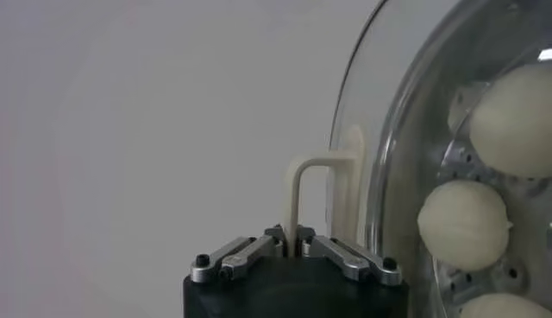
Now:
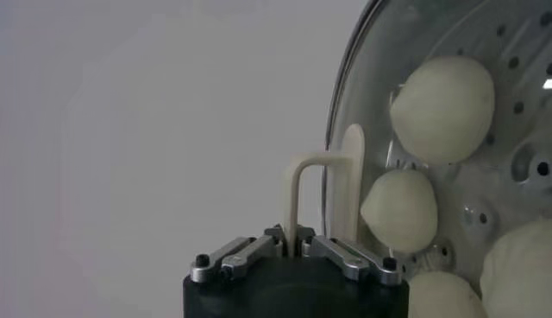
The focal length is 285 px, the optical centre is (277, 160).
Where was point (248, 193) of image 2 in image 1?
[282, 193]
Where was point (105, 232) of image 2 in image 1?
[135, 219]
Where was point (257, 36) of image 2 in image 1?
[307, 35]
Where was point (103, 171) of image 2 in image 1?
[139, 157]
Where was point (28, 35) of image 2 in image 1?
[83, 18]
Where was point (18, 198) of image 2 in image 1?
[56, 176]
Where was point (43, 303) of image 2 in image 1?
[68, 282]
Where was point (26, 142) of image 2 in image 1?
[69, 121]
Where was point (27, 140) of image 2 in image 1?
[70, 120]
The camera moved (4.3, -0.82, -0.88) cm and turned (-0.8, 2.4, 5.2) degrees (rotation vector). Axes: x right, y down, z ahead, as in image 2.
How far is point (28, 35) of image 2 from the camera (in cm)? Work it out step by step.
Same point in image 1: (83, 18)
Lens distortion: small
Corrected for the turn = (83, 18) rotated by (0.8, -2.4, -5.2) degrees = (51, 28)
Shift in x = 51 - 28 = 23 px
Pixels from centre = 51 - 277 = -226 px
Depth = (focal length × move right - pixels from centre × move ahead) / shift = (285 × 4.3 - (-226) × (-0.88)) / 23 = (1225.5 - 198.88) / 23 = 1026.62 / 23 = 44.6 cm
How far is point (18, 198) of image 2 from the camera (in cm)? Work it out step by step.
Same point in image 1: (56, 176)
Lens distortion: small
Corrected for the turn = (56, 176) rotated by (0.8, -2.4, -5.2) degrees = (39, 194)
Shift in x = 39 - 18 = 21 px
Pixels from centre = 39 - 277 = -238 px
Depth = (focal length × move right - pixels from centre × move ahead) / shift = (285 × 4.3 - (-238) × (-0.88)) / 21 = (1225.5 - 209.44) / 21 = 1016.06 / 21 = 48.4 cm
